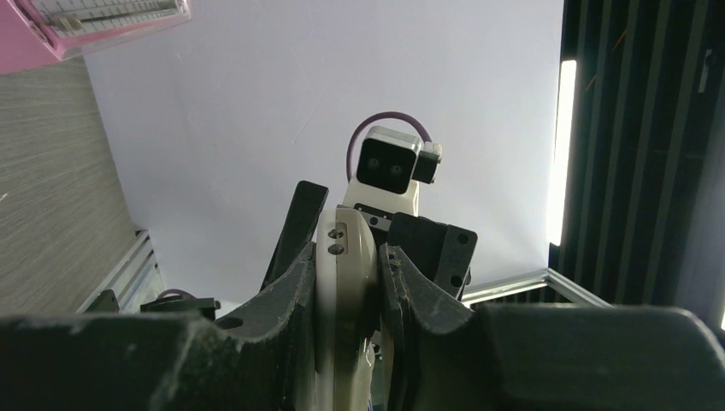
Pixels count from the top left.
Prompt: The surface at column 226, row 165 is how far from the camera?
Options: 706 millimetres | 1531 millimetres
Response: 706 millimetres

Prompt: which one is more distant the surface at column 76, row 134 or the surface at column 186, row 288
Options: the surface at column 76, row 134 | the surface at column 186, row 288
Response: the surface at column 186, row 288

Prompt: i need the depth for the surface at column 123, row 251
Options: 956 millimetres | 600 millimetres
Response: 600 millimetres

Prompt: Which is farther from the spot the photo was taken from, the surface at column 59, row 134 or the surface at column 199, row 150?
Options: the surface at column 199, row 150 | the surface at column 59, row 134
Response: the surface at column 199, row 150

